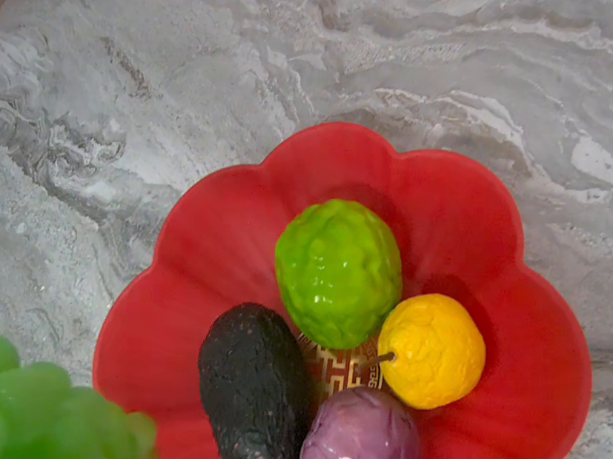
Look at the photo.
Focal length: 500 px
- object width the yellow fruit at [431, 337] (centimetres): 4.9
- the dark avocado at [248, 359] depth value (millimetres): 249
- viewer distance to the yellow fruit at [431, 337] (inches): 8.9
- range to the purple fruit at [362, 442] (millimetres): 216
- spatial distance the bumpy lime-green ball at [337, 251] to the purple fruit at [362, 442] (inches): 3.2
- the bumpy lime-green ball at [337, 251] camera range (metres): 0.242
